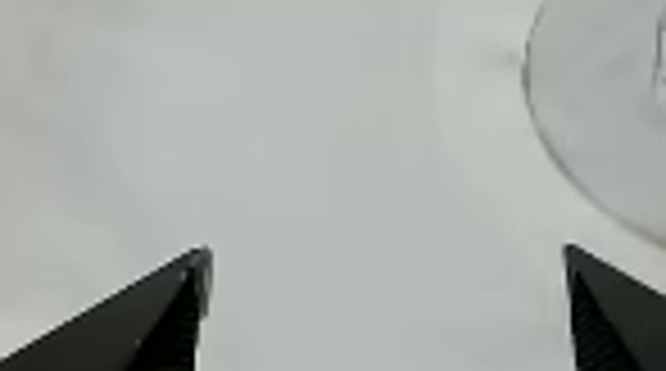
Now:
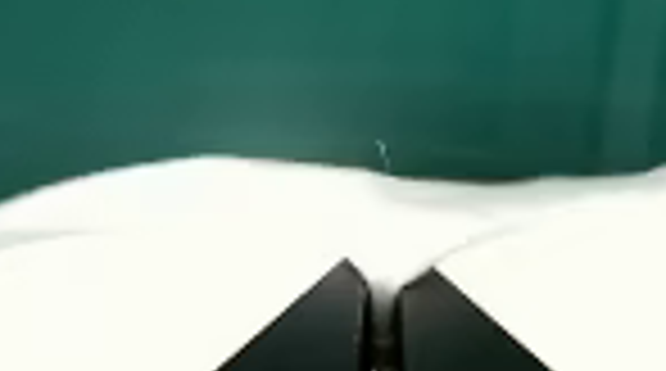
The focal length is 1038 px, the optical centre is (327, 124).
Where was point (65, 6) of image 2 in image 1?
out of view
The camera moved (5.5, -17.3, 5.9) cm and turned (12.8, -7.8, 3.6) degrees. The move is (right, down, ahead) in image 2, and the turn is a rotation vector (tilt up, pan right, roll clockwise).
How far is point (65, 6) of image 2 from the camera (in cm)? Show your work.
Match in image 1: out of view, so can't triangulate
Depth ~ 38.2 cm
